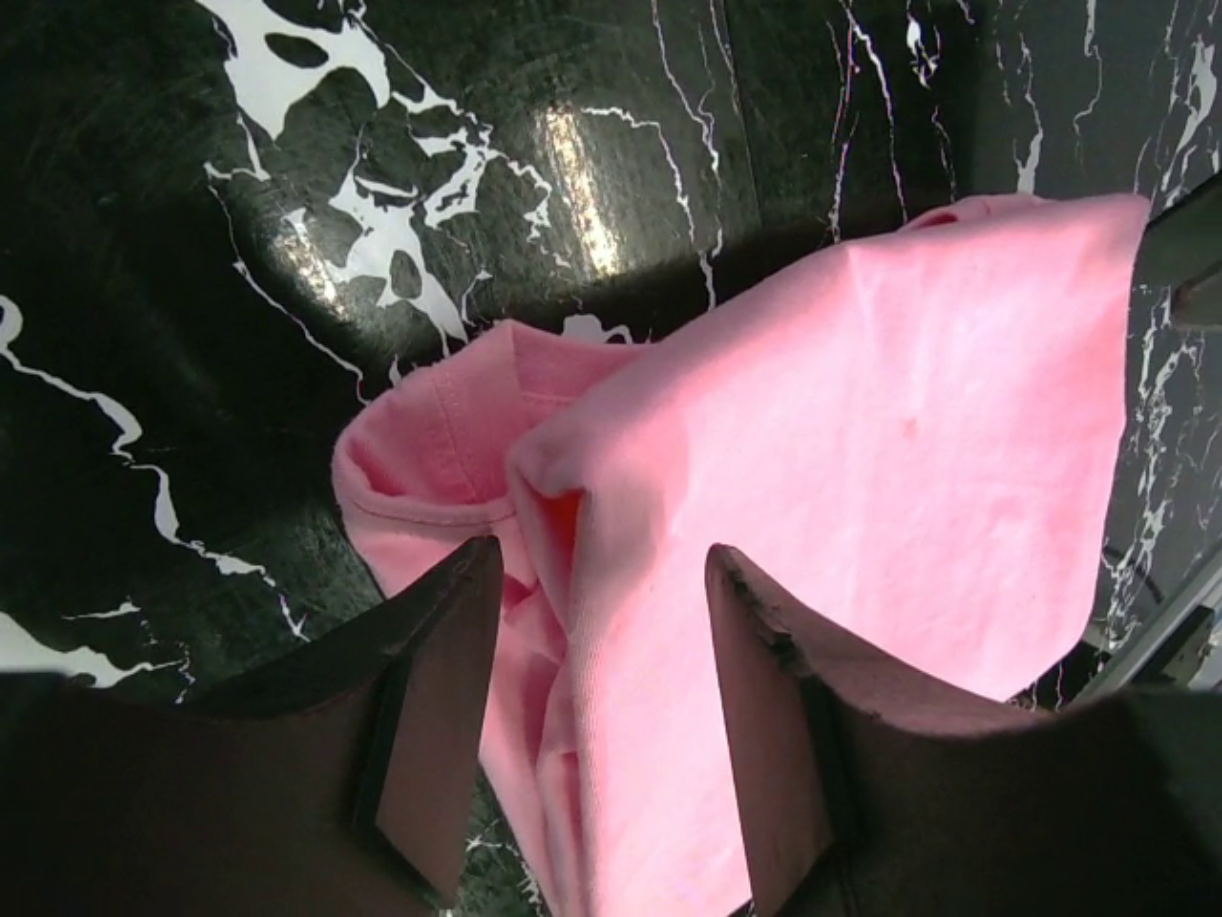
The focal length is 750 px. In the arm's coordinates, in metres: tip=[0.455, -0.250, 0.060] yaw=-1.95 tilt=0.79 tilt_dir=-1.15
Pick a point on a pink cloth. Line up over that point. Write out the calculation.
Pink cloth: at (892, 421)
Going straight down, the gripper lands at: (604, 562)
Offset right in the picture ≈ 0.116 m
Offset up in the picture ≈ 0.007 m
Picture right, in the arm's axes = (cos(yaw), sin(yaw)) = (cos(-1.95), sin(-1.95)) = (-0.370, -0.929)
Picture up, in the arm's axes = (-sin(yaw), cos(yaw)) = (0.929, -0.370)
Move = offset right × picture right + offset up × picture up = 0.116 × (-0.370, -0.929) + 0.007 × (0.929, -0.370) = (-0.036, -0.110) m
New position = tip + move = (0.455, -0.250) + (-0.036, -0.110) = (0.419, -0.360) m
Distance to move = √((-0.036)² + (-0.110)²) = 0.116 m
Lined up already (within 0.02 m)? 0.116 ≥ 0.02, so no
